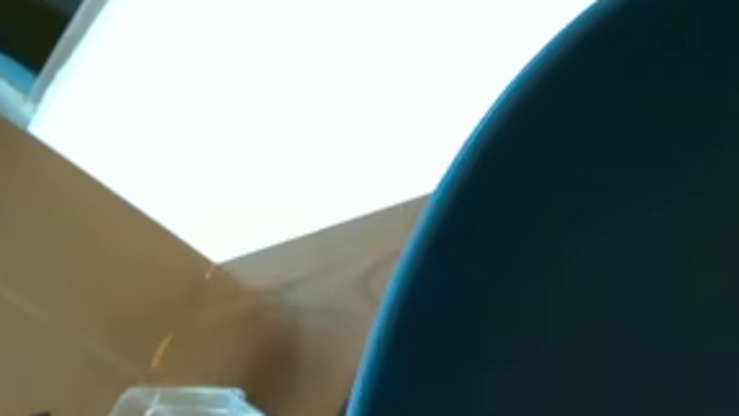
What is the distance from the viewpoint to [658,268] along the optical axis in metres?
0.143

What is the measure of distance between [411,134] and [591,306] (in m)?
0.641

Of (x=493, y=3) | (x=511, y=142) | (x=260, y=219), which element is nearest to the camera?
(x=511, y=142)

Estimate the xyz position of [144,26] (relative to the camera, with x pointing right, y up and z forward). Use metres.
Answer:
(-0.226, 0.181, 0.830)

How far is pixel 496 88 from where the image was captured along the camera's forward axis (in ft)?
2.188

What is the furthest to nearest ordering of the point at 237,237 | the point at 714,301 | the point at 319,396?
1. the point at 237,237
2. the point at 319,396
3. the point at 714,301

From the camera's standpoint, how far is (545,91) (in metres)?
0.120

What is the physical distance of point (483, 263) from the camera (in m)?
0.126

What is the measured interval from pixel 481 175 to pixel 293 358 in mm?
760

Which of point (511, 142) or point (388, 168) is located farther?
point (388, 168)

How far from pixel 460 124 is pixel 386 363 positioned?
0.629 metres

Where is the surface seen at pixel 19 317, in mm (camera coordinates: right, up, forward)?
(-496, -154, 1138)

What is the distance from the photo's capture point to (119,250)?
4.045ft

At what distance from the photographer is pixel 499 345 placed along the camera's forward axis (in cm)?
12.9

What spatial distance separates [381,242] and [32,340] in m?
0.583

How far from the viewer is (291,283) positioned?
0.994m

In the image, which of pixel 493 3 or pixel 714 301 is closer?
pixel 714 301

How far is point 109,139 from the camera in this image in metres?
1.095

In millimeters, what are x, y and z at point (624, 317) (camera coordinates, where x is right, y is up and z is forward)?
(42, -18, 141)

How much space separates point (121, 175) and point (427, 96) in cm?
62.6

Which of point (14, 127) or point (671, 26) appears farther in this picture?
point (14, 127)

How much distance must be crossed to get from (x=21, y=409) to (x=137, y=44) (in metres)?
0.569

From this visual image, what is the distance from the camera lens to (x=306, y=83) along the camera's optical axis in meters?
0.783
